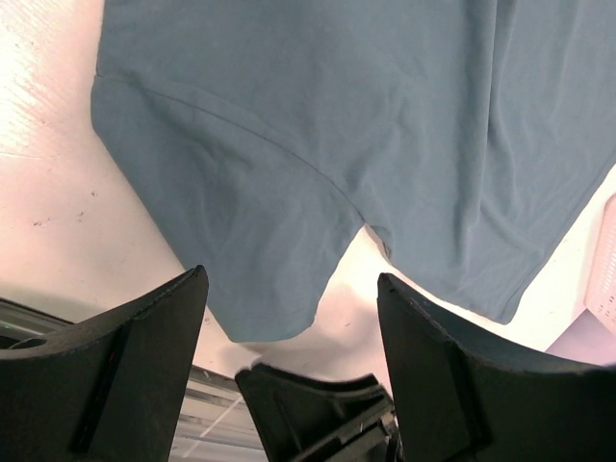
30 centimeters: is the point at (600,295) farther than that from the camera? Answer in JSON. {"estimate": true}
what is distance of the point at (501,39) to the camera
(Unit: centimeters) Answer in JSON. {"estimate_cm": 30}
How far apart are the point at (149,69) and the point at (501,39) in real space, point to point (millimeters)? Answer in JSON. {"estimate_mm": 269}
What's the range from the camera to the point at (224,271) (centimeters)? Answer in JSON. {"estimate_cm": 30}
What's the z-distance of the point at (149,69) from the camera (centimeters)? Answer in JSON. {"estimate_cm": 21}
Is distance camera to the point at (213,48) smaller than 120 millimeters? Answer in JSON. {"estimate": false}
